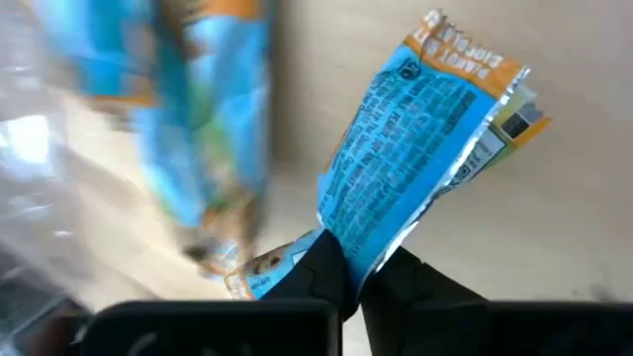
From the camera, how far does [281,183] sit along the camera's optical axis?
6.22 inches

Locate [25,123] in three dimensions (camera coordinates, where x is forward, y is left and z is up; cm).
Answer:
(24.7, 22.8, 4.4)

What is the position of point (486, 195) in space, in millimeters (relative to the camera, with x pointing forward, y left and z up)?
(117, -62, -6)

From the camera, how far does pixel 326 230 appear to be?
96 millimetres

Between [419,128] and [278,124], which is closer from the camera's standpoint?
[419,128]

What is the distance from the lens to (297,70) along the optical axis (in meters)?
0.13

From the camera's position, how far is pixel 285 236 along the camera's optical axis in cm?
17.1

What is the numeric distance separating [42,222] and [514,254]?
387mm

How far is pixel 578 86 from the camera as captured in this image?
94 millimetres

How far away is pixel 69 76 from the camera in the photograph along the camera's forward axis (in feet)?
0.65

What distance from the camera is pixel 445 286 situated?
6.4cm

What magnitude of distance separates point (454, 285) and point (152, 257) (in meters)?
0.23

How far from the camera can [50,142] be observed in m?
0.24

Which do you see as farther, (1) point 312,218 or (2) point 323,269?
(1) point 312,218

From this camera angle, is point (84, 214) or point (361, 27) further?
point (84, 214)

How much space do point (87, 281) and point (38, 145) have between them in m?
0.14

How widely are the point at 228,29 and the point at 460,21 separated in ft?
0.26

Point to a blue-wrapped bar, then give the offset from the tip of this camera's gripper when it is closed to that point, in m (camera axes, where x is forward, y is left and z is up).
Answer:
(415,157), offset (-0.040, -0.011, 0.023)
